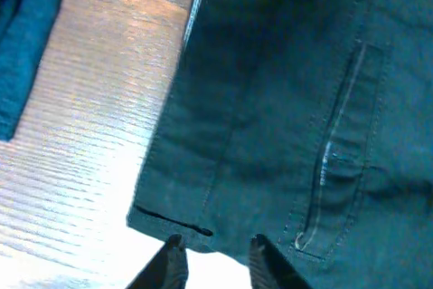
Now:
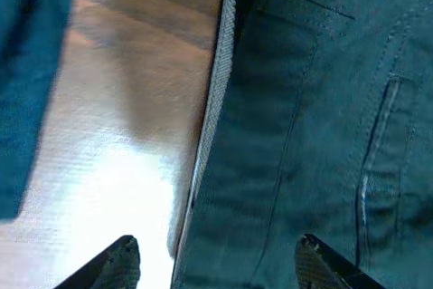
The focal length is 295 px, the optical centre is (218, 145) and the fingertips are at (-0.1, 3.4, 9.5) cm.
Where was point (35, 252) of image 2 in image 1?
[25, 172]
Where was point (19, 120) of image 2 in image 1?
[22, 52]
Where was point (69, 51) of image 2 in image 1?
out of view
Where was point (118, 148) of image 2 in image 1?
[102, 88]
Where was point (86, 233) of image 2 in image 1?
[68, 161]
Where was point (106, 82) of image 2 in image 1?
[96, 30]
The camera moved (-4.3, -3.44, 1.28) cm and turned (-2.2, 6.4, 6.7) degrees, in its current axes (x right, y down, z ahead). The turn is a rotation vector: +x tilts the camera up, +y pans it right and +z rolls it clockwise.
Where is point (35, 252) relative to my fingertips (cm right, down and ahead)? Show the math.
In image 1: (25, 172)
Lens distortion: small
Corrected for the turn = (25, 172) rotated by (2.2, -6.4, -6.7) degrees = (-21, 189)
Disparity in y = 189 - 252 = -63 px
Pixels from centre = 189 - 145 = 44 px
Depth = (focal length · move down - pixels from centre · move ahead) / disparity = (295 · (-3.44) - 44 · 1.28) / (-63) = (-1014.8 - 56.32) / (-63) = -1071.12 / (-63) = 17.0 cm
Right of the camera ≈ -10.7 cm
Down from the camera ≈ 6.2 cm
Offset = (right, down, depth) - fingertips = (-10.7, 6.2, 17.0) - (-0.1, 3.4, 9.5) = (-10.6, 2.8, 7.5) cm
Is that point where the fingertips would close? no
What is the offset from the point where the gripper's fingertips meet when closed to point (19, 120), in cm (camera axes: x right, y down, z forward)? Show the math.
In image 1: (22, 52)
Lens distortion: small
Corrected for the turn = (22, 52) rotated by (2.2, -6.4, -6.7) degrees = (-44, 59)
Disparity in x = -44 - 19 = -63 px
Pixels from centre = -44 - 218 = -262 px
Depth = (focal length · move right - pixels from centre · move ahead) / disparity = (295 · (-4.3) - (-262) · 1.28) / (-63) = (-1268.5 - (-335.36)) / (-63) = -933.14 / (-63) = 14.8 cm
Right of the camera = (x - centre x) · depth / focal length = (19 - 218) · 14.8 / 295 = -10.0 cm
Down from the camera = (y - centre y) · depth / focal length = (120 - 145) · 14.8 / 295 = -1.3 cm
Offset = (right, down, depth) - fingertips = (-10.0, -1.3, 14.8) - (-0.1, 3.4, 9.5) = (-9.9, -4.7, 5.3) cm
Is that point where the fingertips would close? no
